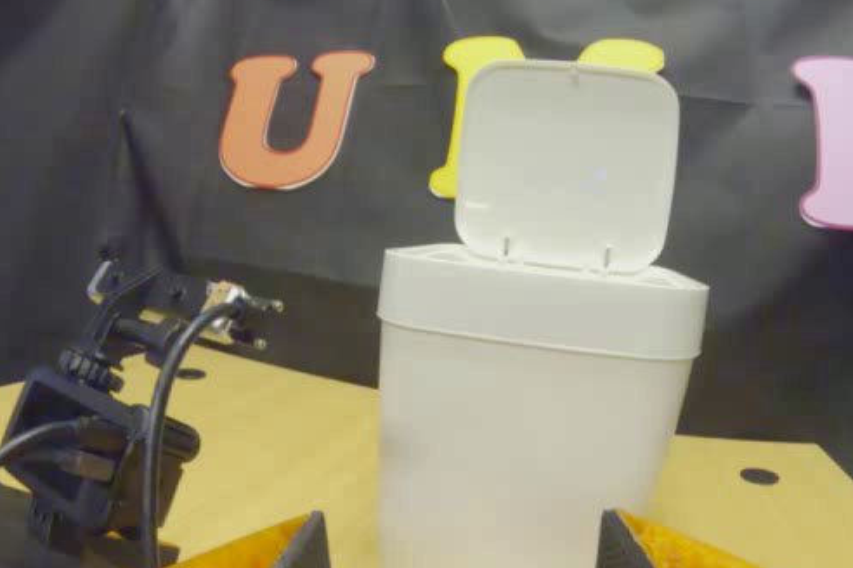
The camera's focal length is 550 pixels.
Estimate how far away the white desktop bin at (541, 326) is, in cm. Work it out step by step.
Actual span ~ 18.3 cm
Edges: (382, 324), (694, 358)
Span in pixels = sqrt((694 - 382)**2 + (358 - 324)**2) = 314 px
Depth = focal length * actual span / span in pixels = 550 * 18.3 / 314 = 32.1 cm
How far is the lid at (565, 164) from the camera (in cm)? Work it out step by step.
Actual span ~ 19.2 cm
Edges: (460, 152), (674, 177)
Span in pixels = sqrt((674 - 460)**2 + (177 - 152)**2) = 215 px
Depth = focal length * actual span / span in pixels = 550 * 19.2 / 215 = 49.1 cm
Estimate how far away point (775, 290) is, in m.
0.702
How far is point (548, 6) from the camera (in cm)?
80.9
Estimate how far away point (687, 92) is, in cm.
74.3
